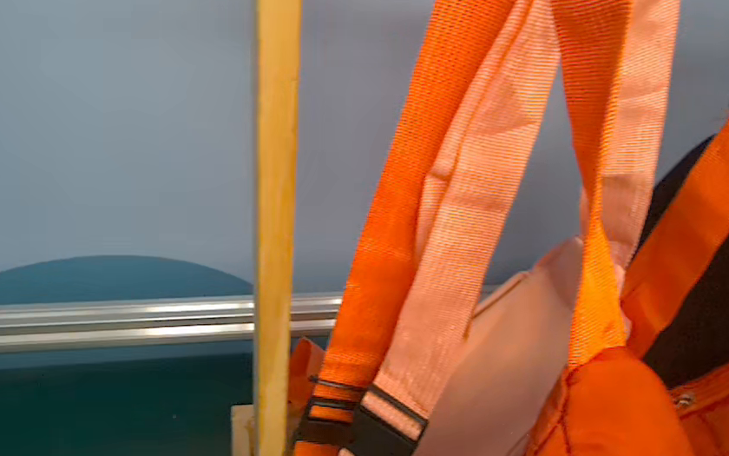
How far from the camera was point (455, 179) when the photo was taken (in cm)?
28.5

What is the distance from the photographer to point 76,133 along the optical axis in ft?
1.52

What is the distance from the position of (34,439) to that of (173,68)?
31.6cm

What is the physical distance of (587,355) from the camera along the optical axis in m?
0.25

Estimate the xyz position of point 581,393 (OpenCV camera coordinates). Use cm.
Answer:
(9.3, 6.7, 25.1)

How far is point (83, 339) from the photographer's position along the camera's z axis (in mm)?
511

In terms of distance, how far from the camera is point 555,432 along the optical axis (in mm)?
255

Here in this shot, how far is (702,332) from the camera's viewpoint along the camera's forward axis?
1.277 feet

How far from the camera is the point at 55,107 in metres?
0.45

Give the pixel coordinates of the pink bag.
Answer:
(475, 390)

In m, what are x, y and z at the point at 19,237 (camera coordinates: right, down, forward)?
(-0.303, 0.009, 0.498)

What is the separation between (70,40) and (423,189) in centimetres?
30.1

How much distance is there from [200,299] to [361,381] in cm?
23.7

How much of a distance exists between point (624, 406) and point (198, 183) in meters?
0.38

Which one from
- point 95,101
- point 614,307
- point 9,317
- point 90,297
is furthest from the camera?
point 90,297

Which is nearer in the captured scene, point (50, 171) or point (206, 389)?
point (50, 171)

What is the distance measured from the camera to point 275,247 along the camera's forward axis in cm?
24.9

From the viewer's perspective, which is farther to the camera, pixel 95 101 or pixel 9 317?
pixel 9 317
